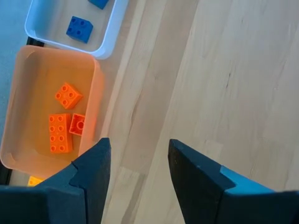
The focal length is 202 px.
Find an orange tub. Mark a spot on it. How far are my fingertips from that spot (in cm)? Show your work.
Where the fingertips would meet: at (140, 149), depth ≈ 11.0 cm
Orange tub: at (50, 112), depth ≈ 36.1 cm
Forward = object depth − fingertip depth = 36.1 − 11.0 = 25.1 cm
Right of the fingertips ≈ -13.6 cm
Down from the fingertips ≈ -2.3 cm
Straight-line distance = √(forward² + right² + down²) = √(25.1² + (-13.6)² + (-2.3)²) = 28.6 cm
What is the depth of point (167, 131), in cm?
31.8
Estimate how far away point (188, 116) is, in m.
0.312
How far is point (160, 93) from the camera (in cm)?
32.2
